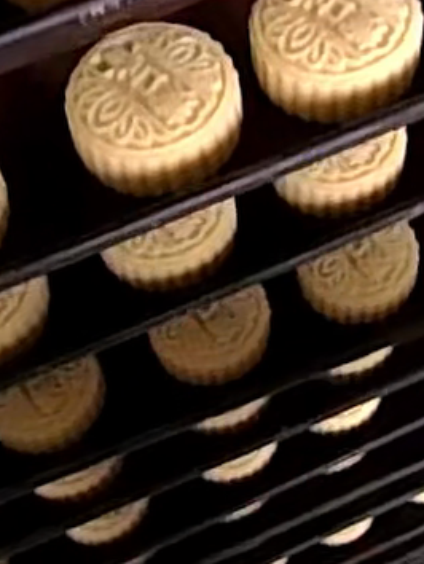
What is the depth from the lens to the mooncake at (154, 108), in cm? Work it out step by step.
Edge pixels: (64, 108), (243, 108)
True size across the view ≈ 6.9 cm
Apparent size = 243 - 64 = 179 px
Focal length ≈ 1060 px
Depth = focal length * true size / apparent size = 1060 * 6.9 / 179 = 40.9 cm
